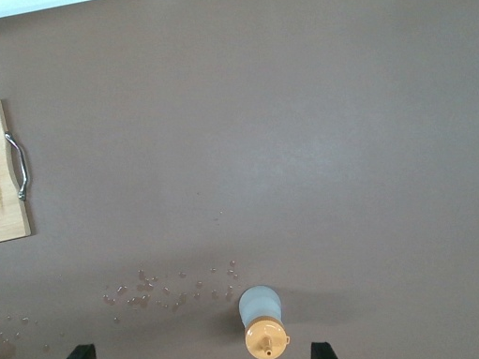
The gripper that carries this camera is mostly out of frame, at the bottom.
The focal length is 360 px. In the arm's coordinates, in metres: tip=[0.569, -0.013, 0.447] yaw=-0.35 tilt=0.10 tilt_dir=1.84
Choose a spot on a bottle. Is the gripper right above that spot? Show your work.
Bottle: at (262, 323)
Where the gripper would land: (235, 241)
Offset right in the picture ≈ 0.038 m
Offset up in the picture ≈ -0.089 m
Picture right, in the arm's axes = (cos(yaw), sin(yaw)) = (cos(-0.35), sin(-0.35)) = (0.939, -0.343)
Picture up, in the arm's axes = (-sin(yaw), cos(yaw)) = (0.343, 0.939)
Move = offset right × picture right + offset up × picture up = 0.038 × (0.939, -0.343) + (-0.089) × (0.343, 0.939) = (0.005, -0.097) m
Target = tip + move = (0.569, -0.013) + (0.005, -0.097) = (0.574, -0.110) m
Distance to move = √(0.005² + (-0.097)²) = 0.097 m
Lined up (within 0.02 m)? 0.097 ≥ 0.02, so no
